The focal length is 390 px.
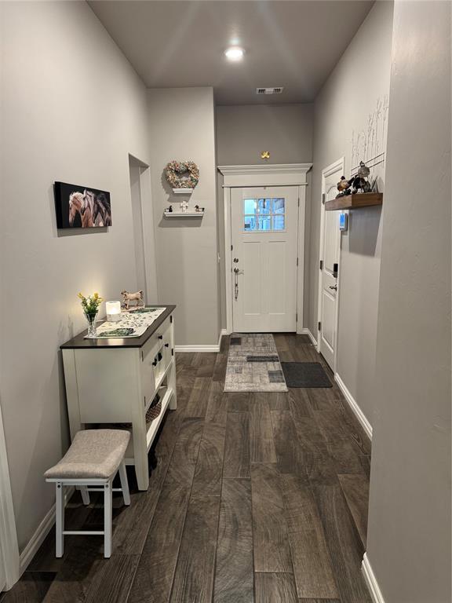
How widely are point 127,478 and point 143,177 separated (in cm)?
311

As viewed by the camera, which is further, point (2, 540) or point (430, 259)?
point (2, 540)

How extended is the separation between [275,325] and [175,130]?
2751 mm

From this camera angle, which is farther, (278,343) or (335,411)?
(278,343)

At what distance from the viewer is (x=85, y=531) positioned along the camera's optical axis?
5.71ft

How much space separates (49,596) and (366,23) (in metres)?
3.77

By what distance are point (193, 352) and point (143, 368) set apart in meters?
2.46

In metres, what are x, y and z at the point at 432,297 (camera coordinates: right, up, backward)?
(0.56, 0.01, -1.06)

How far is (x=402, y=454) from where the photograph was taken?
128 centimetres

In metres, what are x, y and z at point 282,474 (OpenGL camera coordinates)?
(0.34, -1.05, -2.37)

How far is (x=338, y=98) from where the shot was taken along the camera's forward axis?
358 centimetres

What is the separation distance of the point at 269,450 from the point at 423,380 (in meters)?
1.73

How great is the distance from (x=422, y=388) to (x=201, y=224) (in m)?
3.57

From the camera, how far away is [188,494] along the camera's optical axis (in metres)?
2.22

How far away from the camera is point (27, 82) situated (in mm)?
1820

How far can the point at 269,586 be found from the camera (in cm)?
164

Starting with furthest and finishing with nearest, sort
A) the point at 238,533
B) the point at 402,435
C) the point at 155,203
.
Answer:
the point at 155,203, the point at 238,533, the point at 402,435

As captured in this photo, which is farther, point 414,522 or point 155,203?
point 155,203

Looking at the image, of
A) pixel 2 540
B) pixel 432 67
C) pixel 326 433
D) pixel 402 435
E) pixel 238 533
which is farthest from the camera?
pixel 326 433

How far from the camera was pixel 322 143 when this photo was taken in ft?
14.0

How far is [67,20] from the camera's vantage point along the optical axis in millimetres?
2246

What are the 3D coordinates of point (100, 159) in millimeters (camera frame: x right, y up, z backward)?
(-878, 987, -2729)

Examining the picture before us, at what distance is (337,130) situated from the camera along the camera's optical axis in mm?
3652
